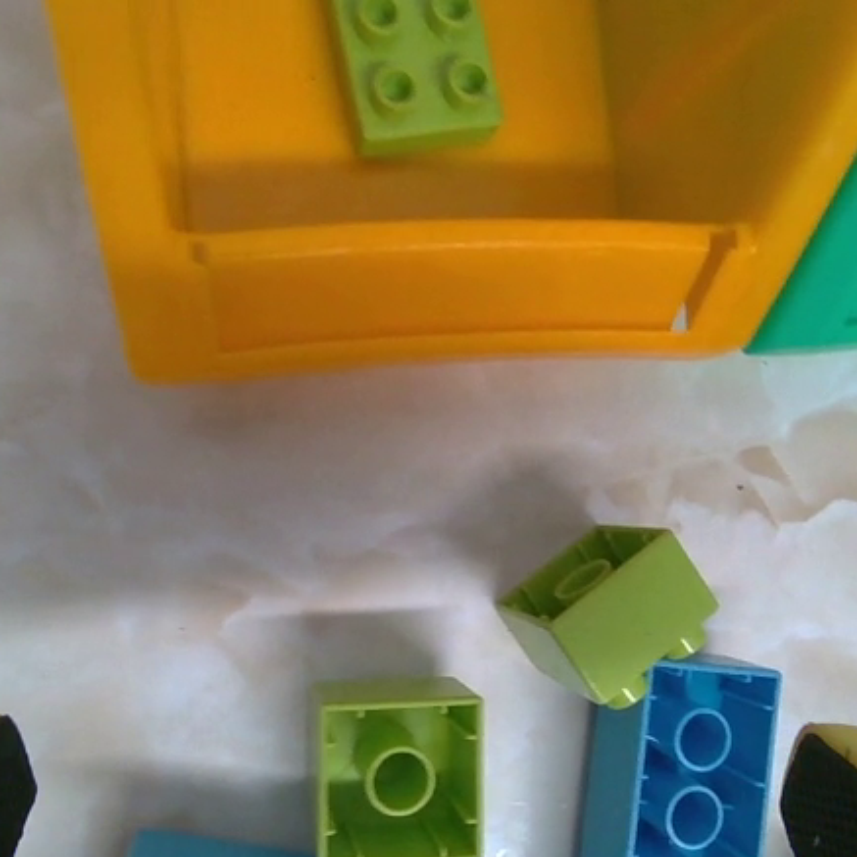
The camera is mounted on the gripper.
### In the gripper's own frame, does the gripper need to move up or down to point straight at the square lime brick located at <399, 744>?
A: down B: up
A: down

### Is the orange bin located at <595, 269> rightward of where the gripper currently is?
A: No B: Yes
B: Yes

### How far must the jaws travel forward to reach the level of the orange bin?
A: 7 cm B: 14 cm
A: 7 cm

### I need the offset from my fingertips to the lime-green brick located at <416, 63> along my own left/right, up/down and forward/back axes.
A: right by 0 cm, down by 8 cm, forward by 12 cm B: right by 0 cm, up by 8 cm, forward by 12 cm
B: right by 0 cm, up by 8 cm, forward by 12 cm

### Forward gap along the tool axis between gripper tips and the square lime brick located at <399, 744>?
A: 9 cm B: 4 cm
B: 4 cm

